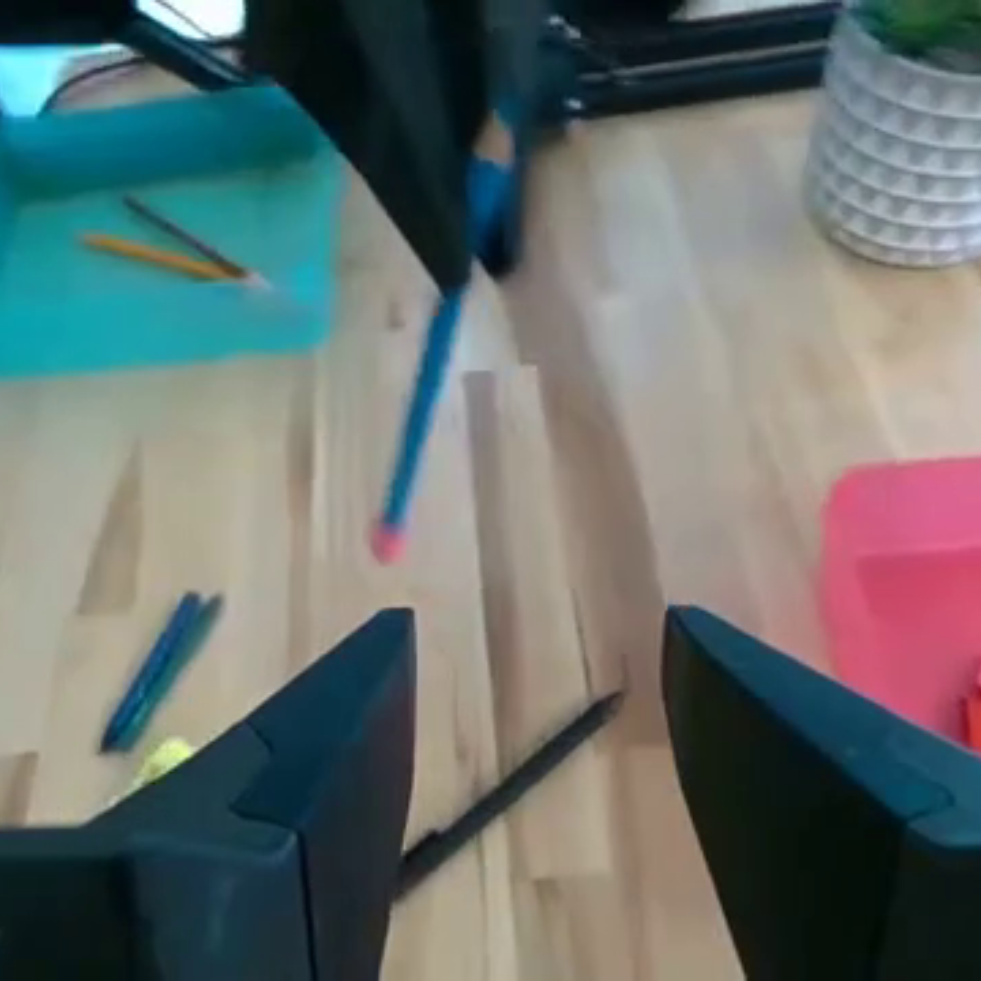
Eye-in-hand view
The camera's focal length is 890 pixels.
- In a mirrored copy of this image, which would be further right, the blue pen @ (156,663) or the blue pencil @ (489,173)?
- the blue pen
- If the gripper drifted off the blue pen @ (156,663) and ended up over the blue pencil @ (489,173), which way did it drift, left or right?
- right
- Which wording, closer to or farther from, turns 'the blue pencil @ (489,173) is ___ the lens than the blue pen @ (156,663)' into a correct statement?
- closer to
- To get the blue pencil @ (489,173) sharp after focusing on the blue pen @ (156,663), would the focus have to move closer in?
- yes
